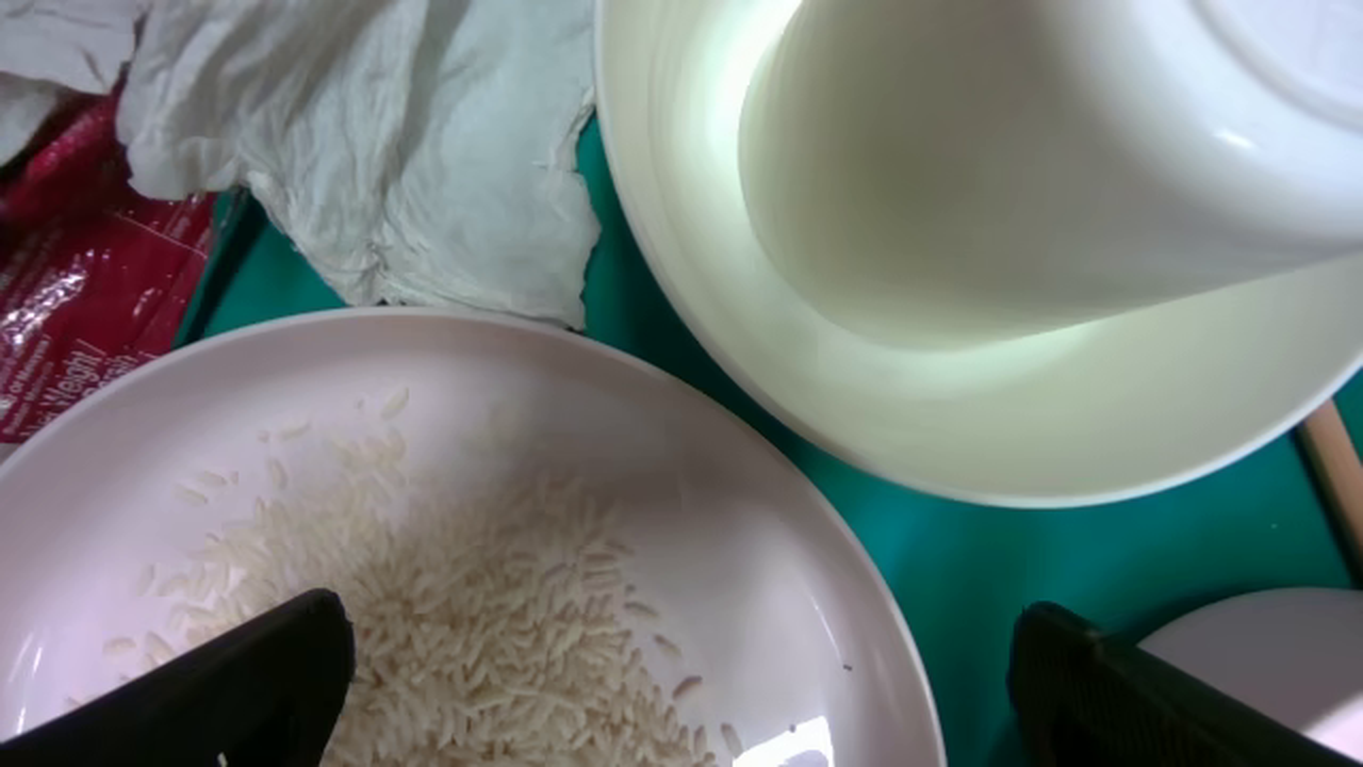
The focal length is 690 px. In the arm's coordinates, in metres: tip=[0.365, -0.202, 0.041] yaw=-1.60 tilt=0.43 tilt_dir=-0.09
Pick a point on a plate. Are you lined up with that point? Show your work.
Plate: pixel (754, 574)
Where the gripper would land: (671, 550)
Offset right in the picture ~ 0.017 m
Offset up in the picture ~ -0.006 m
Picture right, in the arm's axes = (cos(yaw), sin(yaw)) = (cos(-1.60), sin(-1.60)) = (-0.029, -1.000)
Picture up, in the arm's axes = (-sin(yaw), cos(yaw)) = (1.000, -0.029)
Move = offset right * picture right + offset up * picture up = 0.017 * (-0.029, -1.000) + (-0.006) * (1.000, -0.029) = (-0.006, -0.017) m
Goal = tip + move = (0.365, -0.202) + (-0.006, -0.017) = (0.359, -0.219) m
Length of the move = sqrt((-0.006)**2 + (-0.017)**2) = 0.018 m
Lined up (within 0.02 m)? 0.018 < 0.02, so yes
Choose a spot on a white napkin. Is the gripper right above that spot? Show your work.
White napkin: pixel (390, 113)
Where the gripper would land: (671, 550)
Offset right in the picture ~ -0.046 m
Offset up in the picture ~ 0.077 m
Picture right, in the arm's axes = (cos(yaw), sin(yaw)) = (cos(-1.60), sin(-1.60)) = (-0.029, -1.000)
Picture up, in the arm's axes = (-sin(yaw), cos(yaw)) = (1.000, -0.029)
Move = offset right * picture right + offset up * picture up = -0.046 * (-0.029, -1.000) + 0.077 * (1.000, -0.029) = (0.078, 0.044) m
Goal = tip + move = (0.365, -0.202) + (0.078, 0.044) = (0.443, -0.158) m
Length of the move = sqrt(0.078**2 + 0.044**2) = 0.090 m
Lined up (within 0.02 m)? 0.090 >= 0.02, so no
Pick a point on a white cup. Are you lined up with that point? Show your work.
White cup: pixel (1033, 167)
Where the gripper would land: (671, 550)
Offset right in the picture ~ 0.034 m
Offset up in the picture ~ 0.056 m
Picture right, in the arm's axes = (cos(yaw), sin(yaw)) = (cos(-1.60), sin(-1.60)) = (-0.029, -1.000)
Picture up, in the arm's axes = (-sin(yaw), cos(yaw)) = (1.000, -0.029)
Move = offset right * picture right + offset up * picture up = 0.034 * (-0.029, -1.000) + 0.056 * (1.000, -0.029) = (0.055, -0.036) m
Goal = tip + move = (0.365, -0.202) + (0.055, -0.036) = (0.420, -0.238) m
Length of the move = sqrt(0.055**2 + (-0.036)**2) = 0.066 m
Lined up (within 0.02 m)? 0.066 >= 0.02, so no
